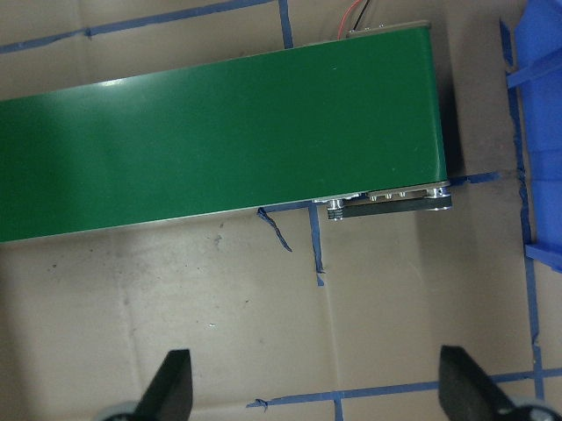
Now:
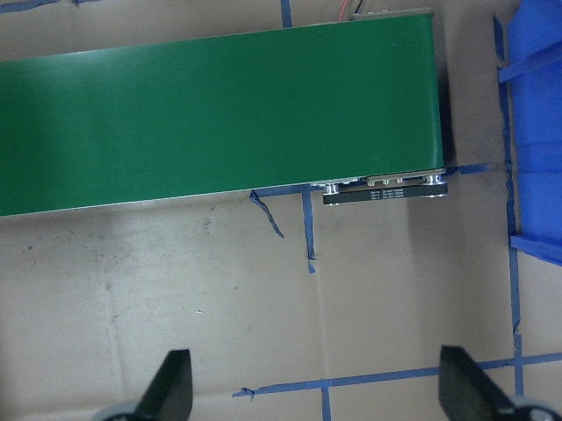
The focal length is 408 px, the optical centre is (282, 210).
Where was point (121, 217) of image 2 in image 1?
[136, 235]
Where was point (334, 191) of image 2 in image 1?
[338, 206]
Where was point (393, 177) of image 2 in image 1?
[396, 191]
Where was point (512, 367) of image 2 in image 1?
[532, 380]
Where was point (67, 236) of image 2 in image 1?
[87, 254]
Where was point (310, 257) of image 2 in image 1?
[318, 270]
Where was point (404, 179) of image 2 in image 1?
[407, 193]
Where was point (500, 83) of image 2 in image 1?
[508, 89]
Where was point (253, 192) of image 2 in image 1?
[260, 209]
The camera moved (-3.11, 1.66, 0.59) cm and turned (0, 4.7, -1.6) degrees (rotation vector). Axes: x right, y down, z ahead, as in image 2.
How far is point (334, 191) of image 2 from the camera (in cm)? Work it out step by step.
Same point in image 1: (338, 206)
Lens distortion: small
With the camera's turn undone = (338, 206) rotated by (0, -4.7, 1.6) degrees = (304, 207)
Parallax in x = 304 - 334 = -30 px
Pixels from centre = 304 - 282 = 22 px
Depth = (focal length * move right - pixels from centre * move ahead) / parallax = (408 * (-3.11) - 22 * 0.59) / (-30) = (-1268.88 - 12.98) / (-30) = -1281.86 / (-30) = 42.7 cm
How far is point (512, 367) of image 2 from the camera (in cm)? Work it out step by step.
Same point in image 1: (532, 380)
Lens distortion: small
With the camera's turn undone = (532, 380) rotated by (0, -4.7, 1.6) degrees = (484, 379)
Parallax in x = 484 - 512 = -28 px
Pixels from centre = 484 - 282 = 202 px
Depth = (focal length * move right - pixels from centre * move ahead) / parallax = (408 * (-3.11) - 202 * 0.59) / (-28) = (-1268.88 - 119.18) / (-28) = -1388.06 / (-28) = 49.6 cm
